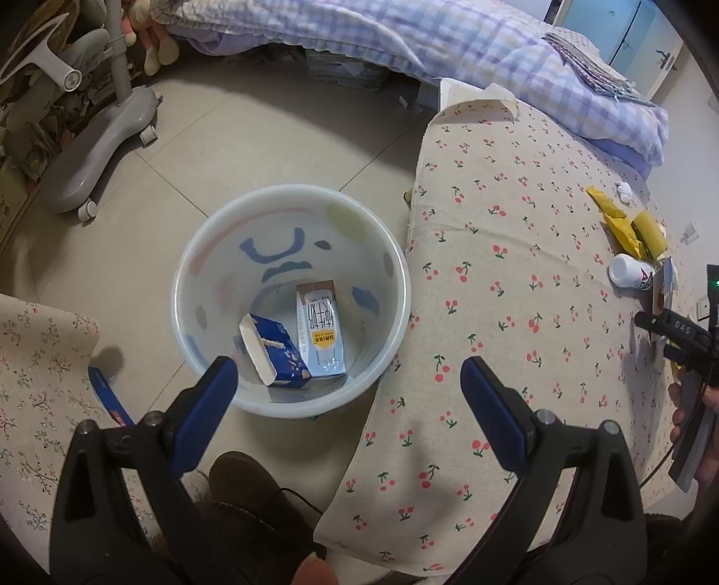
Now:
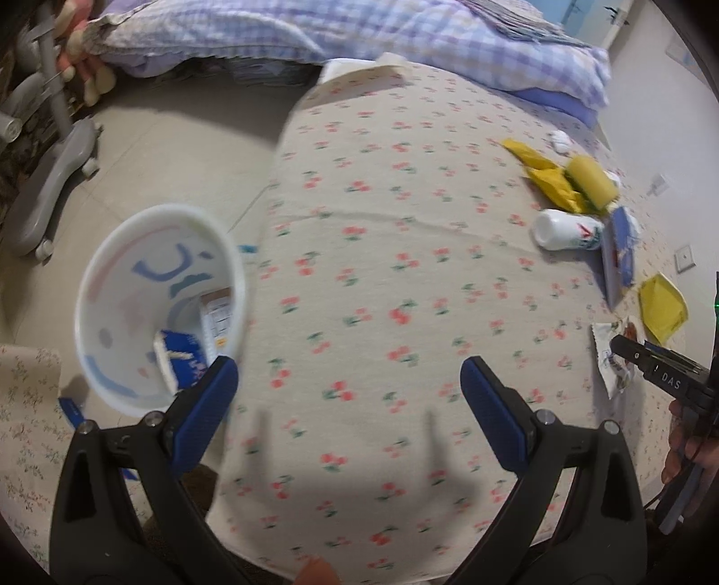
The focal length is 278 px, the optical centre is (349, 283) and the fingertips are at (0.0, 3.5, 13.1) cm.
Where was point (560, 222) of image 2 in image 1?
[630, 266]
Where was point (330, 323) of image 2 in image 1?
[485, 326]
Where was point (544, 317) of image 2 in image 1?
[612, 339]
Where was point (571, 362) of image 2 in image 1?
[625, 378]
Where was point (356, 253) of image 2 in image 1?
[501, 269]
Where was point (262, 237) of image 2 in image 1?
[421, 240]
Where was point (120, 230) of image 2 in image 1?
[239, 204]
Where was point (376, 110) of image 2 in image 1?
[495, 141]
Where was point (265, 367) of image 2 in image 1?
[430, 362]
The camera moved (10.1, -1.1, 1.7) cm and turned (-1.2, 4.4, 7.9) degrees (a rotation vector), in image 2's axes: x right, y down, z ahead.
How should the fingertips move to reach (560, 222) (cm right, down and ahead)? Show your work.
Match in image 1: (630, 266)
Lens distortion: too large to triangulate
Depth by eye ≈ 18.5 cm
Right of the camera ≈ 18.4 cm
Down from the camera ≈ -5.3 cm
From the fingertips = (right, down, depth) - fingertips = (18.4, -5.3, 18.5) - (0.0, 3.5, 13.1) = (18.4, -8.8, 5.4) cm
If I closed now, would that point be between the fingertips? no
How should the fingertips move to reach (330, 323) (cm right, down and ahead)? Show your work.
Match in image 1: (485, 326)
Lens distortion: too large to triangulate
Depth by eye ≈ 17.8 cm
Right of the camera = (x - centre x) * depth / focal length = (330 - 349) * 17.8 / 278 = -1.2 cm
Down from the camera = (y - centre y) * depth / focal length = (323 - 283) * 17.8 / 278 = 2.6 cm
From the fingertips = (right, down, depth) - fingertips = (-1.2, 2.6, 17.8) - (0.0, 3.5, 13.1) = (-1.2, -0.9, 4.7) cm
If I closed now, would that point be between the fingertips? no
